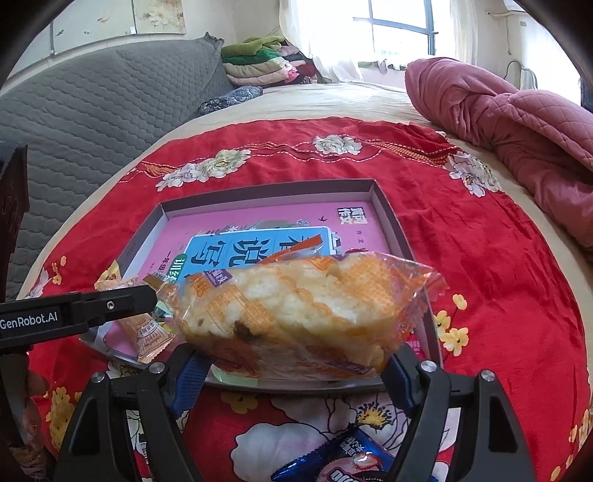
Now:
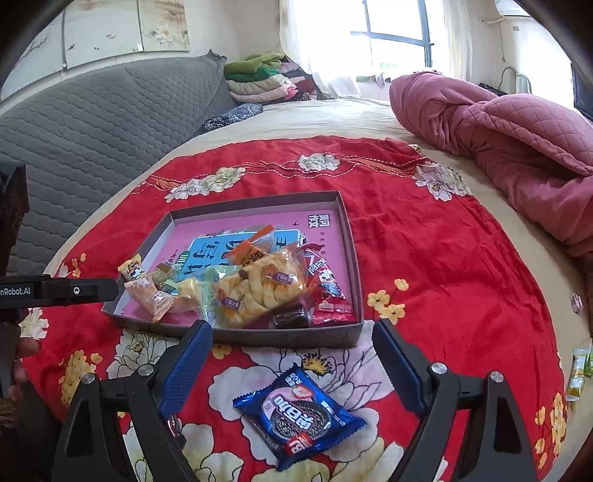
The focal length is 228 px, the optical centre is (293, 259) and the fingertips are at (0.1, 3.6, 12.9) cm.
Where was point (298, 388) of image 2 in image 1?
[360, 457]
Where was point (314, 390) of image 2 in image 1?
[379, 455]
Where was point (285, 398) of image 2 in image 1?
[345, 472]
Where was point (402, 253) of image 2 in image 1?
[456, 261]
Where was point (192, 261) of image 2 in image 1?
[190, 269]
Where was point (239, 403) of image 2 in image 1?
[277, 476]
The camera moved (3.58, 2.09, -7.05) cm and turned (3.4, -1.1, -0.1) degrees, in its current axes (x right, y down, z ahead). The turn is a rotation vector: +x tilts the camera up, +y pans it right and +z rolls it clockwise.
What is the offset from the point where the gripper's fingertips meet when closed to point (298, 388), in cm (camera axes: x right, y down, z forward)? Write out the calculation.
Same point in image 1: (360, 457)
Lens distortion: too large to triangulate
Depth by eye ~ 15.3 cm
Right of the camera ~ 0.3 cm
Down from the camera ~ 9.8 cm
From the fingertips = (right, down, depth) - fingertips = (0.3, 9.8, 15.3) - (0.1, 3.6, 12.9) = (0.2, 6.2, 2.4) cm
Would the fingertips close on that exact spot? no
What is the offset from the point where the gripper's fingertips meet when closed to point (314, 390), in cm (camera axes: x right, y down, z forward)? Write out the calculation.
Same point in image 1: (379, 455)
Lens distortion: too large to triangulate
Depth by eye ~ 15.1 cm
Right of the camera ~ 1.5 cm
Down from the camera ~ 9.8 cm
From the fingertips = (right, down, depth) - fingertips = (1.5, 9.8, 15.1) - (0.1, 3.6, 12.9) = (1.4, 6.2, 2.2) cm
Would the fingertips close on that exact spot? no
